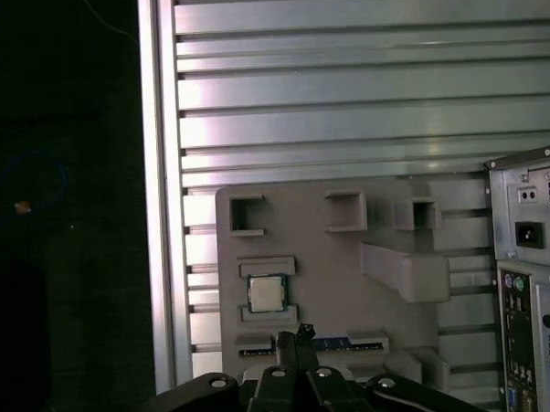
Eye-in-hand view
Tell me how far it is between the cpu at (265, 292) and the surface at (20, 121). I need it in centimeters. Digits only.
Answer:
119.1
The surface at (276, 323) vs the surface at (20, 121), which is nearer the lens?
Answer:
surface at (276, 323)
In terms of distance to the camera, which is greater: the surface at (16, 236) or the surface at (532, 130)?
Answer:
surface at (16, 236)
